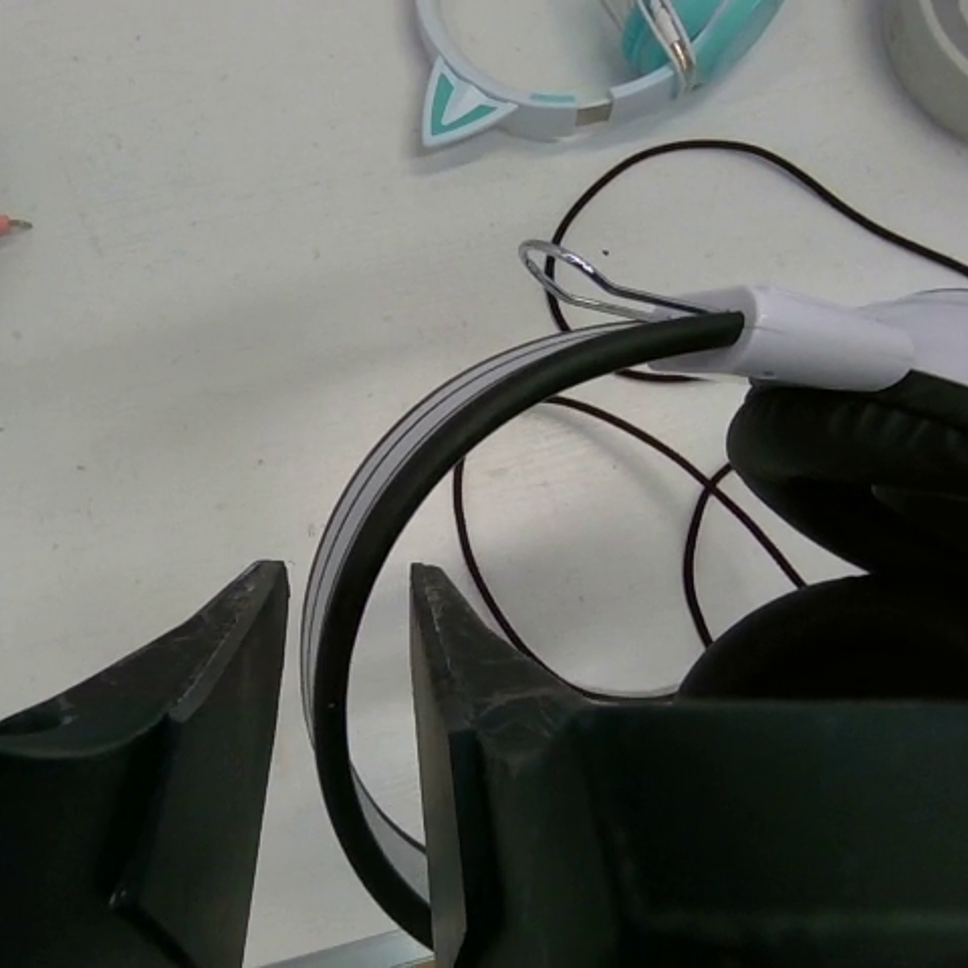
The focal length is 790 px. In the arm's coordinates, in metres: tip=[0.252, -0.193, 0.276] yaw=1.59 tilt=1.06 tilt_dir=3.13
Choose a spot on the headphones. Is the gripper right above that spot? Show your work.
Headphones: at (678, 41)
Where the gripper would land: (342, 611)
Offset right in the image ≈ 0.164 m
Offset up in the image ≈ 0.278 m
Image right, in the arm's axes = (cos(yaw), sin(yaw)) = (cos(1.59), sin(1.59)) = (-0.019, 1.000)
Image up, in the arm's axes = (-sin(yaw), cos(yaw)) = (-1.000, -0.019)
Move = offset right × image right + offset up × image up = 0.164 × (-0.019, 1.000) + 0.278 × (-1.000, -0.019) = (-0.281, 0.159) m
New position = tip + move = (0.252, -0.193) + (-0.281, 0.159) = (-0.029, -0.034) m
Distance to move = √((-0.281)² + 0.159²) = 0.323 m
Lined up (within 0.02 m)? 0.323 ≥ 0.02, so no
